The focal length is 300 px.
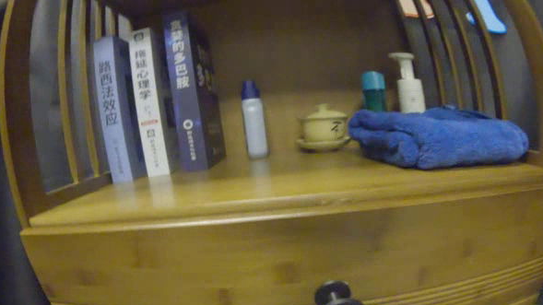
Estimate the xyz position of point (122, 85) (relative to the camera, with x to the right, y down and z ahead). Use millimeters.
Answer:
(-207, -120, 387)

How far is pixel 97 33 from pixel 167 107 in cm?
19.5

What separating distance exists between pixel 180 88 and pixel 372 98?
0.295 meters

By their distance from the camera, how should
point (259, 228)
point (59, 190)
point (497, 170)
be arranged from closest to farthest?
point (259, 228) → point (497, 170) → point (59, 190)

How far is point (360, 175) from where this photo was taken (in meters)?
0.264

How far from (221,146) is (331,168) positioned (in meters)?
0.254

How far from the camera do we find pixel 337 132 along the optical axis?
0.455m

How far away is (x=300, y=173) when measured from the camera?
0.970 ft

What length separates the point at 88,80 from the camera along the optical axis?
0.362 metres

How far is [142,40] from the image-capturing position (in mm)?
391

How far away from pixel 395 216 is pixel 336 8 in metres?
0.522

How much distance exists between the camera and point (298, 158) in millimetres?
425

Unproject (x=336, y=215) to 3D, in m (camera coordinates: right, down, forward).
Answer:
(0.045, 0.047, 0.198)

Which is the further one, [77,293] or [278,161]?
[278,161]

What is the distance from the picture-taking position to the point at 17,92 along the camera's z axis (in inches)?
8.48

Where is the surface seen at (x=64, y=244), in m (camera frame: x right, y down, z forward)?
(-0.173, 0.079, 0.197)

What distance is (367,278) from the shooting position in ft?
0.661

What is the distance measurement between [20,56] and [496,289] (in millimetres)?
545

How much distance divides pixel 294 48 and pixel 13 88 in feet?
1.526

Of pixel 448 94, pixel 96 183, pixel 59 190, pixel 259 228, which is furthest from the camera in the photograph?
pixel 448 94

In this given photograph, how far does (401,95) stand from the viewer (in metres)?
0.483

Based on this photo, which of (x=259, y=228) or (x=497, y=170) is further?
(x=497, y=170)

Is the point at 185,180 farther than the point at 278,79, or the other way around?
the point at 278,79
